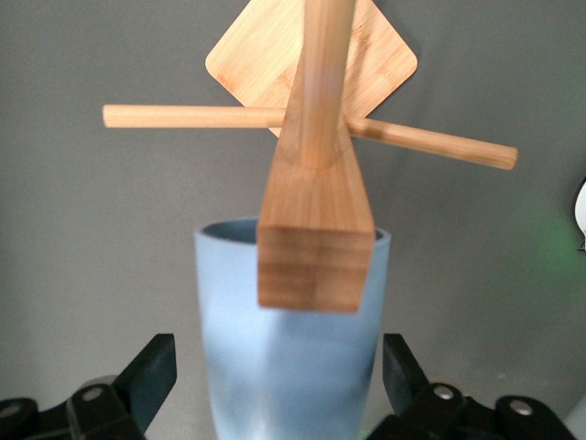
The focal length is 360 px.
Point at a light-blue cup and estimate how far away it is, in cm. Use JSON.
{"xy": [289, 371], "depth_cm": 12.2}
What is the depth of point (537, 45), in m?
0.35
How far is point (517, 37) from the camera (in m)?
0.35
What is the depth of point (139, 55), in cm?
37.2
